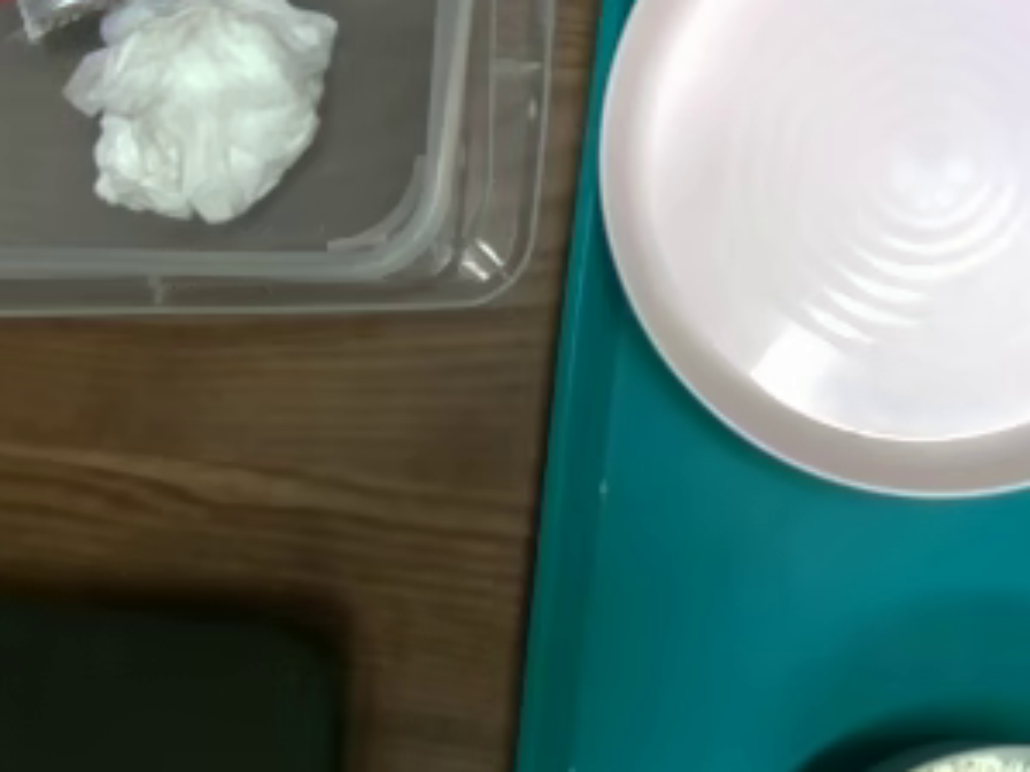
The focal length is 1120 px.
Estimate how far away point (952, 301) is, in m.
0.319
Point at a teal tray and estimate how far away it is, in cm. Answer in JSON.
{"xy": [794, 625], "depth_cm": 33.6}
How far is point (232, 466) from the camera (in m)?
0.350
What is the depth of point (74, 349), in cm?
35.1
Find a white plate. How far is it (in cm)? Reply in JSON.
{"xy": [962, 129], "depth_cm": 31.5}
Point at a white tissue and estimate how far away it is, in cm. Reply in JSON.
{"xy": [204, 77], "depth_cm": 30.0}
